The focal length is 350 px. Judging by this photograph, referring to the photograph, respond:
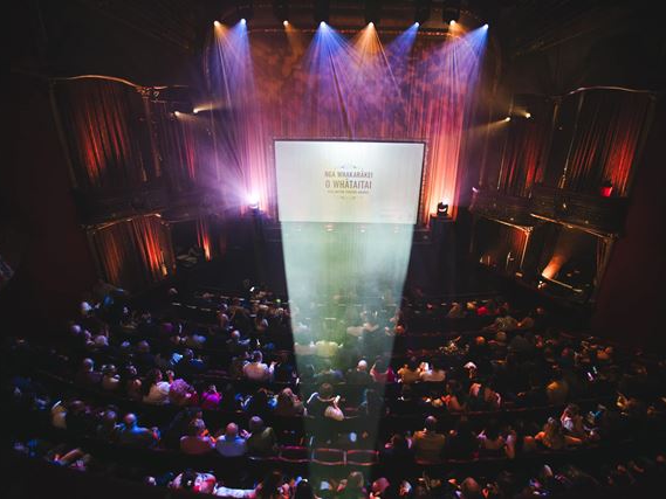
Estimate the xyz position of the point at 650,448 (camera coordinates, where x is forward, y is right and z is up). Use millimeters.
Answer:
(4530, 4269, -2676)

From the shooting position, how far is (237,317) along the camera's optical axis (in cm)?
771

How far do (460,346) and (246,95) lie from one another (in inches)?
384

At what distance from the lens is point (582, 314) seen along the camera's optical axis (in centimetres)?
840

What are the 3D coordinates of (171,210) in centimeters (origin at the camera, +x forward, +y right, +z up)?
(1023, -460, 110)

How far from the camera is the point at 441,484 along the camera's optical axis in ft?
14.4

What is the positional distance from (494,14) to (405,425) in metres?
11.0

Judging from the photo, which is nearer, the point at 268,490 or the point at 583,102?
the point at 268,490

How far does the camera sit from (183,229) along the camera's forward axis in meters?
11.0

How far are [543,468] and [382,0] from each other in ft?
36.2

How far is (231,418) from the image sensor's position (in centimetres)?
529

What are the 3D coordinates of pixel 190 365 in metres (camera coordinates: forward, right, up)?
(6.13, -2.44, -1.99)

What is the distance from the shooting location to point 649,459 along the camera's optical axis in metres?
4.48

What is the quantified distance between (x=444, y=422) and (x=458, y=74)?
10188 millimetres

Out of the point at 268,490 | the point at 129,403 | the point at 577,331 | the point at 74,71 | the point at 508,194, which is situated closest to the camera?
the point at 268,490

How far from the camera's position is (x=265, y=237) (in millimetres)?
12056

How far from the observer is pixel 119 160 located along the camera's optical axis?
8668mm

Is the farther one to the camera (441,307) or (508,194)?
(508,194)

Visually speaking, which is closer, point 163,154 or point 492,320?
point 492,320

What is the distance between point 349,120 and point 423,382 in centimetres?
864

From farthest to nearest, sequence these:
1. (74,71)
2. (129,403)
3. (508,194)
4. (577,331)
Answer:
(508,194)
(577,331)
(74,71)
(129,403)

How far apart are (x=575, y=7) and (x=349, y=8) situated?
18.9 feet

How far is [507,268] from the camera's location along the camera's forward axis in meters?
10.5
